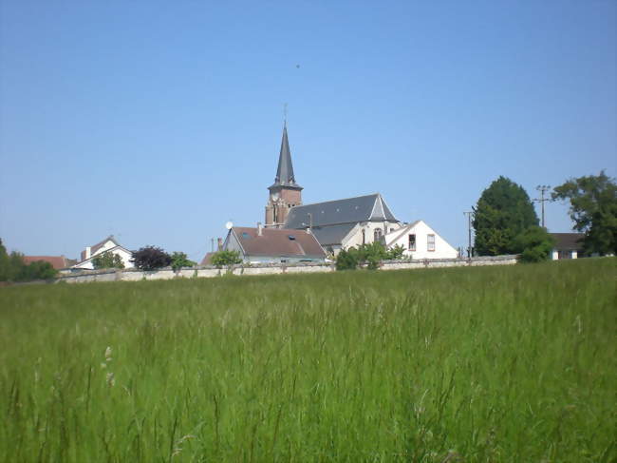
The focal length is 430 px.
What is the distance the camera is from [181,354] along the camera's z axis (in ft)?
8.82

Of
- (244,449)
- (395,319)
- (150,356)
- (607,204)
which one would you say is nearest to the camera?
(244,449)

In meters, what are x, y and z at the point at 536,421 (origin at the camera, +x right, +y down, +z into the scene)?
(1.01, 0.84, 1.92)

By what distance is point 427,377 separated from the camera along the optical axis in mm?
2227

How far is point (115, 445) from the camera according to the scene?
160cm

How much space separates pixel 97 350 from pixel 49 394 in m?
0.74

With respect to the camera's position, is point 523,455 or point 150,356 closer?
point 523,455

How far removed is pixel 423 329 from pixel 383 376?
981 mm

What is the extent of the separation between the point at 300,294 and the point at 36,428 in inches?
189

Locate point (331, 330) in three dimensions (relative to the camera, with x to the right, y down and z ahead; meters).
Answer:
(0.17, 0.71, 3.14)

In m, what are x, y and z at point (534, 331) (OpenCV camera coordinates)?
(1.55, 0.68, 2.97)

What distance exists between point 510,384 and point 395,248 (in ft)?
167

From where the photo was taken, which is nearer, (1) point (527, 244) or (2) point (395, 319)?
(2) point (395, 319)

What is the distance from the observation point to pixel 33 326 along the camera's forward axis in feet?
12.5

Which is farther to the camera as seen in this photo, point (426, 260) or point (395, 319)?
point (426, 260)

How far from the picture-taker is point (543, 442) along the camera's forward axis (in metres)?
1.77

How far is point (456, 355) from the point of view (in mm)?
2525

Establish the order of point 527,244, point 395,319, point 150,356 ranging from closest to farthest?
point 150,356 < point 395,319 < point 527,244

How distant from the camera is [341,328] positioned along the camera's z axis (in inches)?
126

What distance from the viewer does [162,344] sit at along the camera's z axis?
2.89 metres

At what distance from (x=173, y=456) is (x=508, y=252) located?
4886cm

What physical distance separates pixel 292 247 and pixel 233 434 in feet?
210

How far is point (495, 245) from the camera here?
46.1 meters
